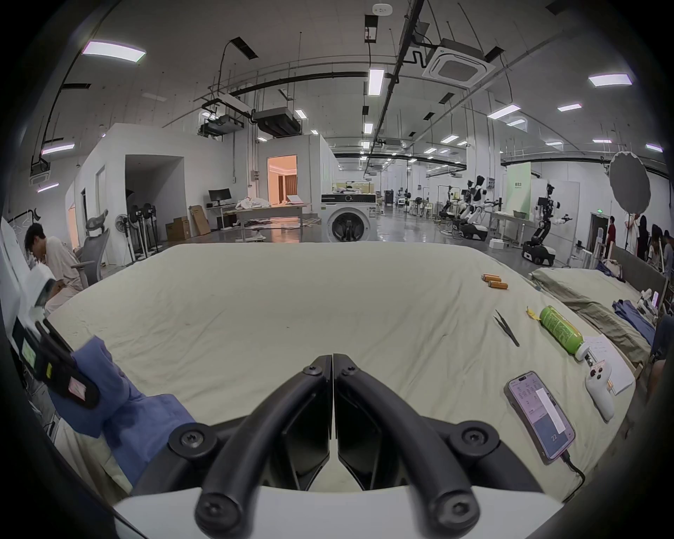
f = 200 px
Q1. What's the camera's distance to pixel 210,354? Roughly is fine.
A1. I'd say 0.30 metres.

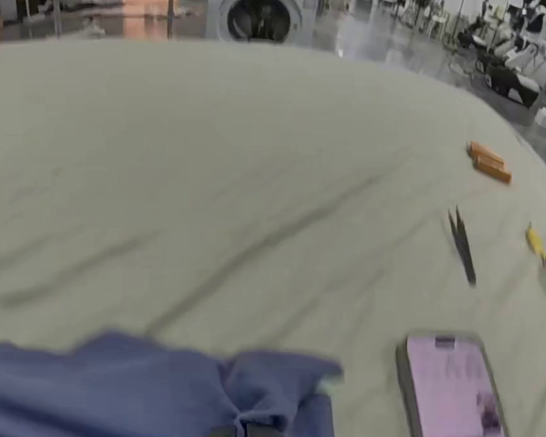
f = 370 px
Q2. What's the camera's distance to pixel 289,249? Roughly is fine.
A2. I'd say 0.34 metres.

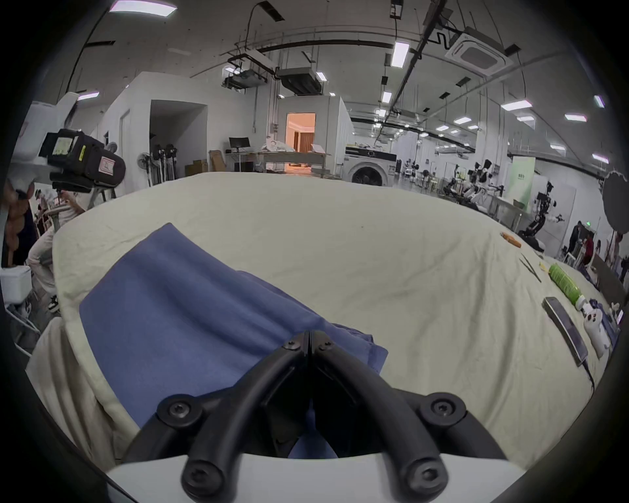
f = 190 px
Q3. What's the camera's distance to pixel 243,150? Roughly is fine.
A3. I'd say 5.44 metres.

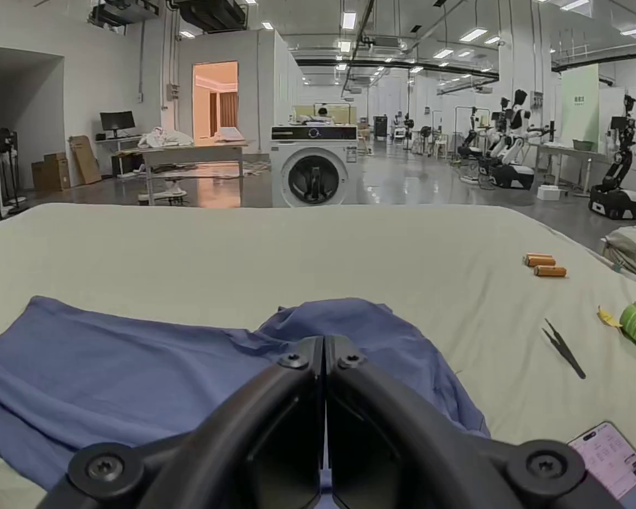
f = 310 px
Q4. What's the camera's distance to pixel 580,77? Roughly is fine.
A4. I'd say 3.26 metres.

